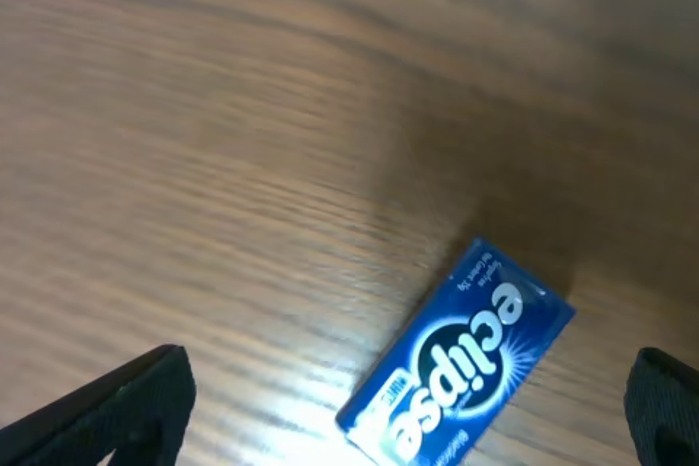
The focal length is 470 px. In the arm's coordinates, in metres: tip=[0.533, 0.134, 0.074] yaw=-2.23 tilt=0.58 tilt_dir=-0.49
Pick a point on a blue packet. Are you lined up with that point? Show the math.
Blue packet: at (433, 395)
Spot straight below the gripper: (420, 331)
Error right in the picture ≈ 0.004 m
Error up in the picture ≈ -0.020 m
Picture right, in the arm's axes = (cos(yaw), sin(yaw)) = (cos(-2.23), sin(-2.23)) = (-0.612, -0.790)
Picture up, in the arm's axes = (-sin(yaw), cos(yaw)) = (0.790, -0.612)
Move = error right × picture right + error up × picture up = 0.004 × (-0.612, -0.790) + (-0.020) × (0.790, -0.612) = (-0.018, 0.009) m
Goal = tip + move = (0.533, 0.134) + (-0.018, 0.009) = (0.515, 0.143) m
Distance to move = √((-0.018)² + 0.009²) = 0.02012 m
Lined up (within 0.02 m)? 0.02012 ≥ 0.02, so no
